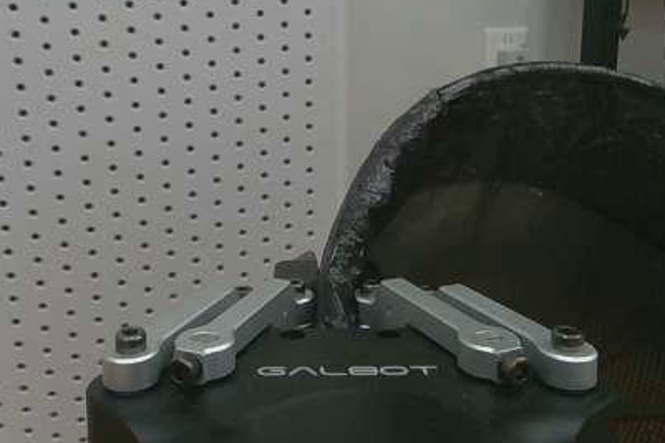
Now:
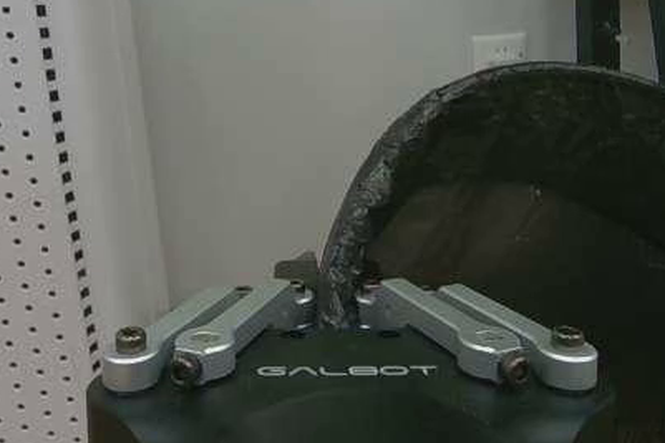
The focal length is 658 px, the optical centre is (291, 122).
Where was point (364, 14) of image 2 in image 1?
[398, 1]
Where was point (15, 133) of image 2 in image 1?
[275, 73]
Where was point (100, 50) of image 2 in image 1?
[343, 3]
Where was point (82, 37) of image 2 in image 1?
out of view
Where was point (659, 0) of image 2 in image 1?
out of view
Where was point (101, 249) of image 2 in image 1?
[322, 187]
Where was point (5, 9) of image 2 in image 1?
out of view
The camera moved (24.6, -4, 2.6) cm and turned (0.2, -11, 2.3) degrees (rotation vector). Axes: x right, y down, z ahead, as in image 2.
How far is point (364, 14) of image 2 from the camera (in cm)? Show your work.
In image 1: (398, 1)
Lens distortion: small
Without the rotation = (398, 1) rotated by (-0.2, 11, -2.3) degrees = (528, -10)
Disparity in x = 528 − 364 = 164 px
Pixels from centre = 528 − 291 = 237 px
Depth = (focal length × move right − pixels from centre × move ahead) ÷ disparity = (658 × 24.6 − 237 × 2.6) ÷ 164 = (16186.8 − 616.2) ÷ 164 = 15570.6 ÷ 164 = 94.9 cm
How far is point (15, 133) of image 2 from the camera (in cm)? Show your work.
In image 1: (275, 73)
Lens distortion: small
Without the rotation = (275, 73) rotated by (-0.2, 11, -2.3) degrees = (400, 73)
Disparity in x = 400 − 15 = 385 px
Pixels from centre = 400 − 291 = 109 px
Depth = (focal length × move right − pixels from centre × move ahead) ÷ disparity = (658 × 24.6 − 109 × 2.6) ÷ 385 = (16186.8 − 283.4) ÷ 385 = 15903.4 ÷ 385 = 41.3 cm
